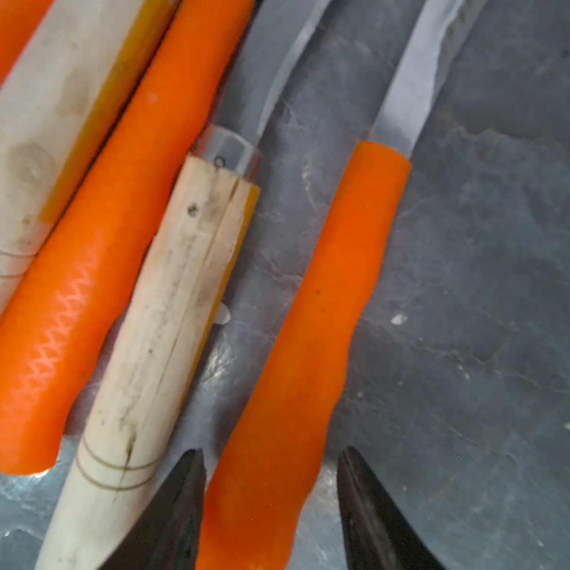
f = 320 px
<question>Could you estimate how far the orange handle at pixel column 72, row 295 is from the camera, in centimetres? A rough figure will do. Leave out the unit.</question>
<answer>9</answer>
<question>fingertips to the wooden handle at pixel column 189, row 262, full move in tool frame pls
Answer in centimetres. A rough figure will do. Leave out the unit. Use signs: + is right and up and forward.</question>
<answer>(-2, 6, 1)</answer>
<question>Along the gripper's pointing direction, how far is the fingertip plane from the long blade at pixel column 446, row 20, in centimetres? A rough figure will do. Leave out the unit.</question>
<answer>4</answer>
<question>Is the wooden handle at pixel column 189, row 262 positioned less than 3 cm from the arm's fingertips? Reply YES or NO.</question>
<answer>NO</answer>
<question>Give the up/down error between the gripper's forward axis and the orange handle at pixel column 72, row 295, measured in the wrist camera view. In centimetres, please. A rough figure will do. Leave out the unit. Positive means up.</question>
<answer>5</answer>
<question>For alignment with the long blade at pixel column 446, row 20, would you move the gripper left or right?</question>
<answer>right</answer>
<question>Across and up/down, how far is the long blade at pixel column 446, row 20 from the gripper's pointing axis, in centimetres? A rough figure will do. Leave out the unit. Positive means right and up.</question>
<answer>(5, 11)</answer>
